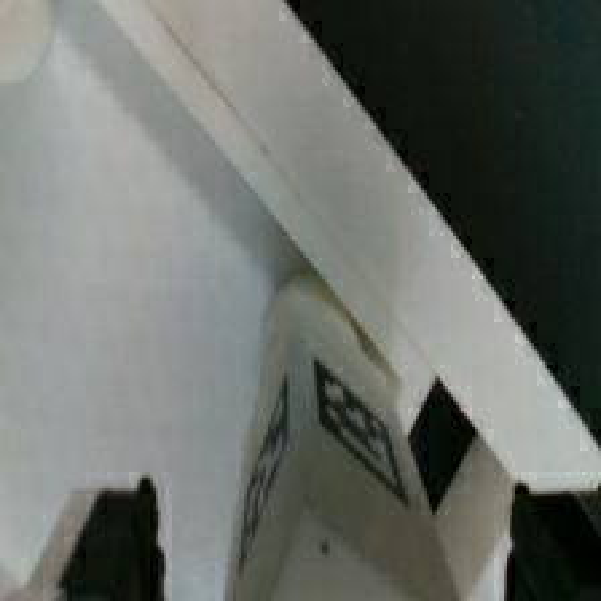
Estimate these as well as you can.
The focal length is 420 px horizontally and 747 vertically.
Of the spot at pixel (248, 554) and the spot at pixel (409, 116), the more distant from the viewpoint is the spot at pixel (409, 116).
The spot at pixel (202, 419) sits 152 millimeters from the camera.
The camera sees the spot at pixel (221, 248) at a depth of 143 millimeters.
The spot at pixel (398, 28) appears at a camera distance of 137 millimeters.
